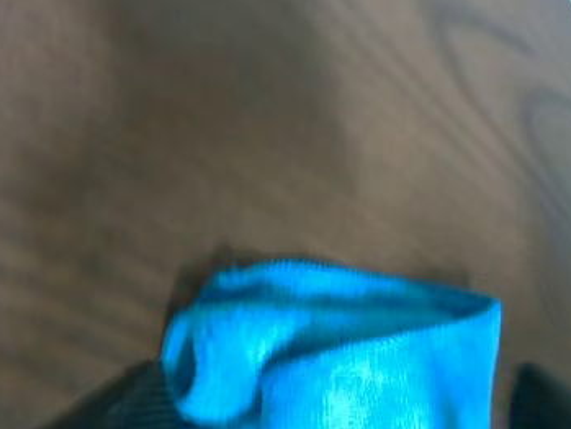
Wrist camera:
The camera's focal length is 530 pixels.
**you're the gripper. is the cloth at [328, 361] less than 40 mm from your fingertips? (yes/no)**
No.

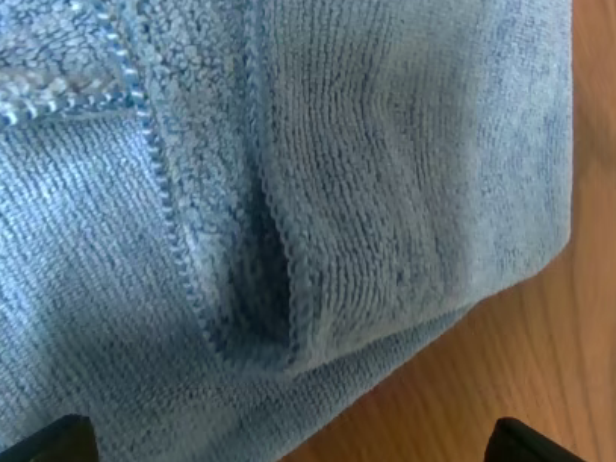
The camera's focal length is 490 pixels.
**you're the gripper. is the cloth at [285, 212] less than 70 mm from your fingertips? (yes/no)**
Yes.

